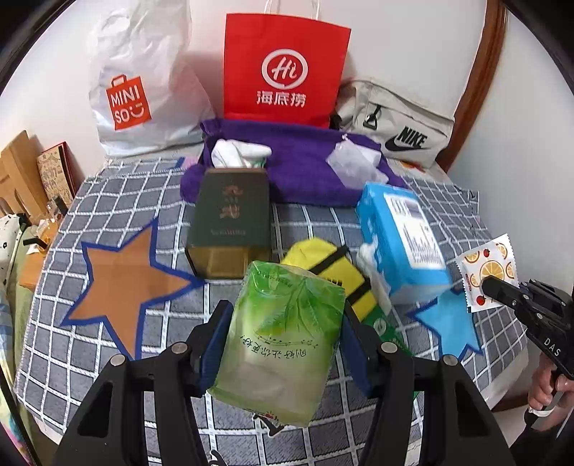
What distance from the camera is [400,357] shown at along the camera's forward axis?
2.70 inches

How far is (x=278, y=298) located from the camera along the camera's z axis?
0.105m

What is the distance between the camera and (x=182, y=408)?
48 millimetres

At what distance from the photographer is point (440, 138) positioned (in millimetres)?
416

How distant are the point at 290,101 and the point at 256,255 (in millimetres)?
342

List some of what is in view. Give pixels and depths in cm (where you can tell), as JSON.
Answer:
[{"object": "white bag", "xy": [143, 82]}, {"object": "green soft tissue pack", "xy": [283, 337], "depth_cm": 9.5}, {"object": "yellow pouch", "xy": [333, 272], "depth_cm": 23.0}, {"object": "beige bag", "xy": [398, 129], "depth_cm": 39.7}, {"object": "dark box", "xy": [229, 214], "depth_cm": 20.3}, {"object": "checked bedcover", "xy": [107, 351], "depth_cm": 15.6}]

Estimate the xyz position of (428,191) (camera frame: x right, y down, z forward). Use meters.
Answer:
(0.330, -0.130, 0.411)

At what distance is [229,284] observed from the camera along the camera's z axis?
228 mm

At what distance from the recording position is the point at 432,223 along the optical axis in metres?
0.330

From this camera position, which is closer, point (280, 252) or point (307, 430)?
point (307, 430)

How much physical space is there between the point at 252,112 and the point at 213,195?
0.276 meters

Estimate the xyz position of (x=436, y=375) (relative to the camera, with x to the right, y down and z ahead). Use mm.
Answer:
(59, 49, 60)

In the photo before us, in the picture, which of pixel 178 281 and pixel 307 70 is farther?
pixel 307 70

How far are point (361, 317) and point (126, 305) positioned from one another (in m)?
0.248

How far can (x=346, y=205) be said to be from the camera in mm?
312

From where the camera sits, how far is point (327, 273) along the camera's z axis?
0.228 metres

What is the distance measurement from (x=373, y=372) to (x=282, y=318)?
0.048 m
